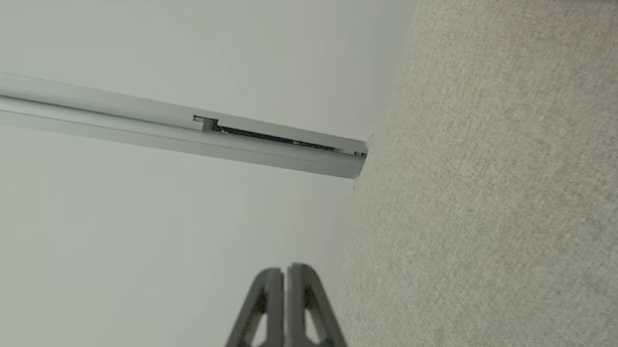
### How far is pixel 296,38 from me, looking through this camera?
(1) 85.2 inches (2) 23.7 inches (3) 12.5 inches (4) 44.9 inches
2

### Tell me the distance between pixel 296,38 and pixel 310,59.
(1) 0.2 inches (2) 0.5 inches (3) 1.2 inches
3

### Compute the depth of pixel 399,5 in camera coordinates.
(1) 52.7 inches (2) 5.1 inches (3) 24.1 inches (4) 11.0 inches
3

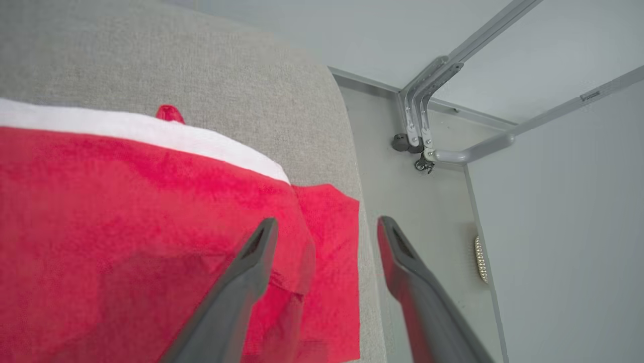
### How far is pixel 444,305 from me, looking through this camera?
(1) 0.7 inches (2) 2.7 inches (3) 5.1 inches (4) 1.4 inches
2

### Tell me the distance between pixel 525,116 and pixel 432,116.
(1) 36.1 inches (2) 18.6 inches
2

### Compute the depth of the grey metal frame post seen at 423,121 in camera coordinates.
(1) 95.3 inches (2) 56.3 inches (3) 33.2 inches (4) 161.3 inches
3

